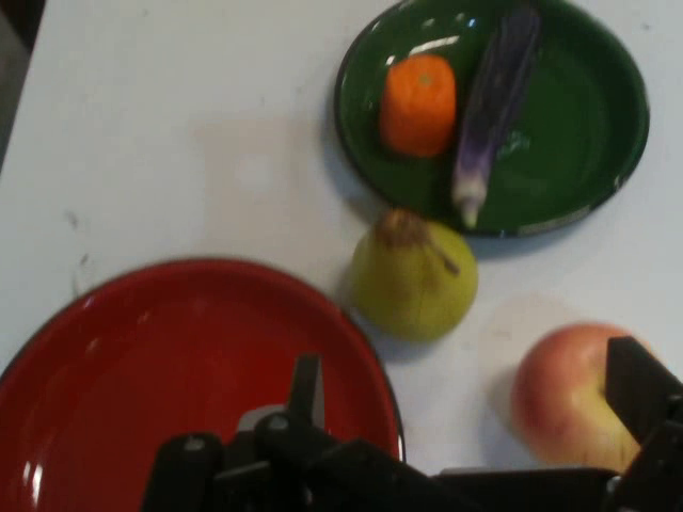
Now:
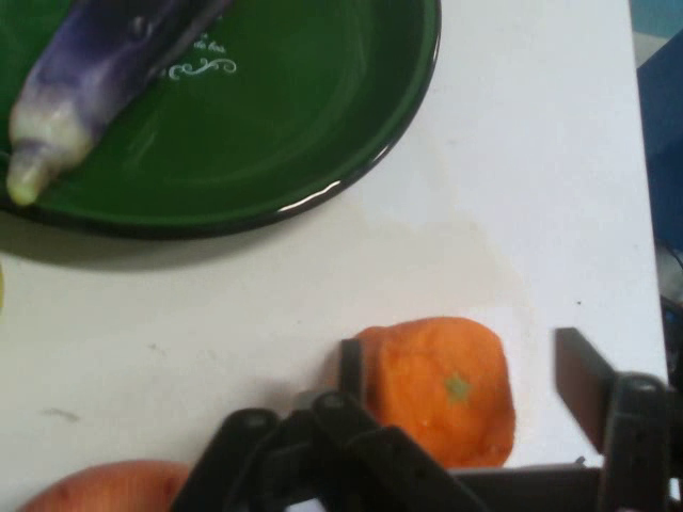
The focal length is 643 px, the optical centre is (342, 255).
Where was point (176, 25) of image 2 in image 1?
[505, 127]
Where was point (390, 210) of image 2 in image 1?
[640, 200]
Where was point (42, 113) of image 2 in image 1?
[469, 184]
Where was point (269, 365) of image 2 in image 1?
[598, 293]
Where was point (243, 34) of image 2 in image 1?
[528, 123]
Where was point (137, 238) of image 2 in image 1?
[522, 234]
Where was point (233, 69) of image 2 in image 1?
[527, 146]
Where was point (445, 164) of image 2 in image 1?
[666, 168]
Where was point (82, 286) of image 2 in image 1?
[489, 268]
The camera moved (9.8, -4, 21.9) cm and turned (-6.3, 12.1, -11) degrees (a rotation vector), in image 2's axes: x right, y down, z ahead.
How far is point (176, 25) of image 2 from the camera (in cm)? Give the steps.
In image 1: (505, 127)
Lens distortion: small
Corrected for the turn = (505, 127) rotated by (6.3, -12.1, 11) degrees = (397, 78)
Disparity in x = 397 - 176 = 221 px
Pixels from centre = 397 - 342 = 55 px
Depth = (focal length * move right - pixels from centre * move ahead) / disparity = (643 * 9.8 - 55 * 21.9) / 221 = (6301.4 - 1204.5) / 221 = 5096.9 / 221 = 23.1 cm
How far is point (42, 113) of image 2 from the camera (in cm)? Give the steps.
In image 1: (469, 184)
Lens distortion: small
Corrected for the turn = (469, 184) rotated by (6.3, -12.1, 11) degrees = (351, 126)
Disparity in x = 351 - 42 = 309 px
Pixels from centre = 351 - 342 = 9 px
Depth = (focal length * move right - pixels from centre * move ahead) / disparity = (643 * 9.8 - 9 * 21.9) / 309 = (6301.4 - 197.1) / 309 = 6104.3 / 309 = 19.8 cm
